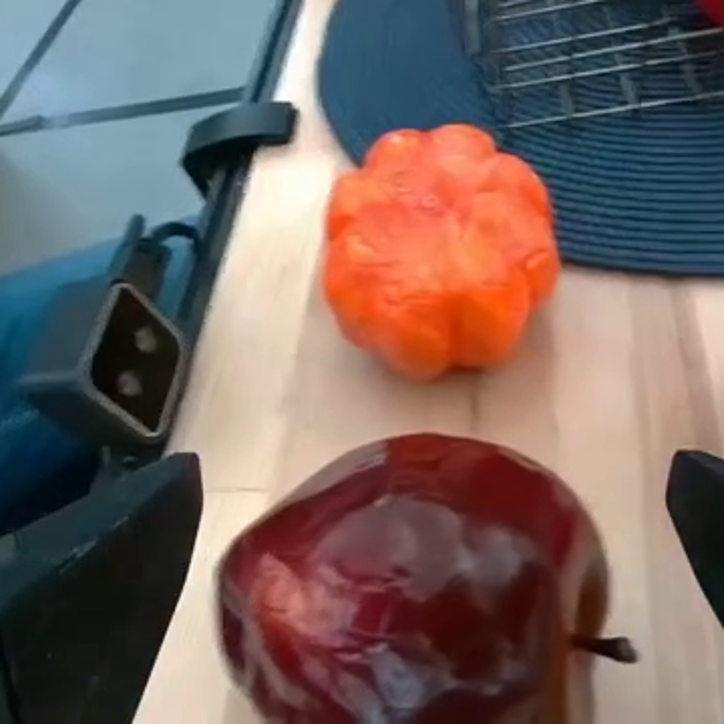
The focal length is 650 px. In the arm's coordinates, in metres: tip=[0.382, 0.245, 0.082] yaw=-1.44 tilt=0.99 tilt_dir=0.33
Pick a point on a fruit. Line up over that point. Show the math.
Fruit: at (441, 264)
Going straight down, the gripper lands at: (453, 515)
Error right in the image ≈ -0.001 m
Error up in the image ≈ 0.082 m
Image right, in the arm's axes = (cos(yaw), sin(yaw)) = (cos(-1.44), sin(-1.44)) = (0.130, -0.991)
Image up, in the arm's axes = (-sin(yaw), cos(yaw)) = (0.991, 0.130)
Move = error right · image right + error up · image up = -0.001 · (0.130, -0.991) + 0.082 · (0.991, 0.130) = (0.081, 0.012) m
Goal = tip + move = (0.382, 0.245) + (0.081, 0.012) = (0.463, 0.257) m
Distance to move = √(0.081² + 0.012²) = 0.082 m
Lined up already (within 0.02 m)? 0.082 ≥ 0.02, so no
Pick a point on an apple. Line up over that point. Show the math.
Apple: at (415, 590)
Going straight down, the gripper lands at: (453, 515)
Error right in the image ≈ -0.008 m
Error up in the image ≈ -0.013 m
Image right, in the arm's axes = (cos(yaw), sin(yaw)) = (cos(-1.44), sin(-1.44)) = (0.130, -0.991)
Image up, in the arm's axes = (-sin(yaw), cos(yaw)) = (0.991, 0.130)
Move = error right · image right + error up · image up = -0.008 · (0.130, -0.991) + (-0.013) · (0.991, 0.130) = (-0.014, 0.006) m
Goal = tip + move = (0.382, 0.245) + (-0.014, 0.006) = (0.368, 0.251) m
Distance to move = √((-0.014)² + 0.006²) = 0.015 m
Lined up already (within 0.02 m)? 0.015 < 0.02, so yes
